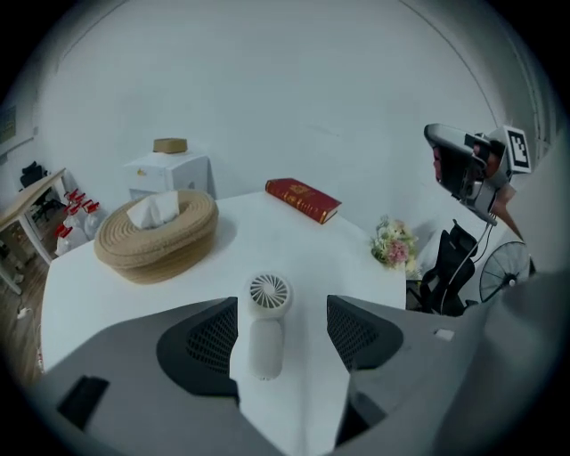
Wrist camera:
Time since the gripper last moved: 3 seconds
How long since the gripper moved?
3 seconds
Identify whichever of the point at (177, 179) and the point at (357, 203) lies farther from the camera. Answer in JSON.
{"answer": "point at (357, 203)"}
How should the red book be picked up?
Grip it firmly across its spine and covers.
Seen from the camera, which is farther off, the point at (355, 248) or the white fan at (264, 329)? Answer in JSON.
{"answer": "point at (355, 248)"}
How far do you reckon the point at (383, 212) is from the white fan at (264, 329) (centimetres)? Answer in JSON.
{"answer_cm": 98.3}
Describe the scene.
A gripper reaches over a white table holding a small handheld fan, a round woven container with tissue sticking out, and a red book. Flowers and another gripper-like device are off to the right. Spray bottles with red tops and a wooden-topped table are on the left.
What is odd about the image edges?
They're dark and curved, like a fisheye view.
